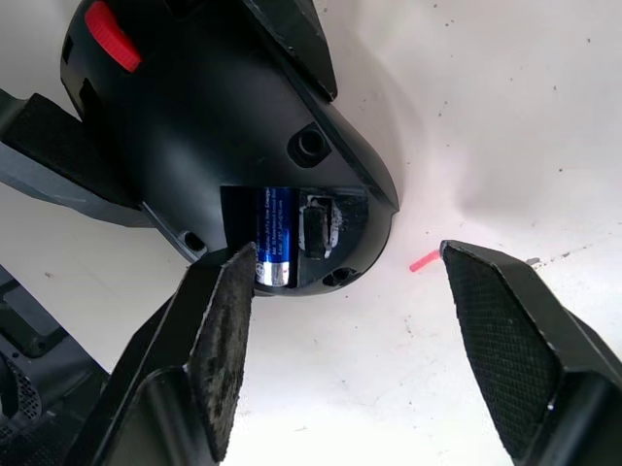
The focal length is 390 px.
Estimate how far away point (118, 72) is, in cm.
9.8
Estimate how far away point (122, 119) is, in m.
0.101
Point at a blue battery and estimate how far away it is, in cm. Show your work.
Position in the image: (275, 201)
Endpoints: (257, 237), (292, 237)
Size in pixels = 292 - 257 = 35 px
Physical size ~ 1.0 cm
Depth = focal length * physical size / size in pixels = 390 * 1.0 / 35 = 11.1 cm
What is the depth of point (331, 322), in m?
0.147
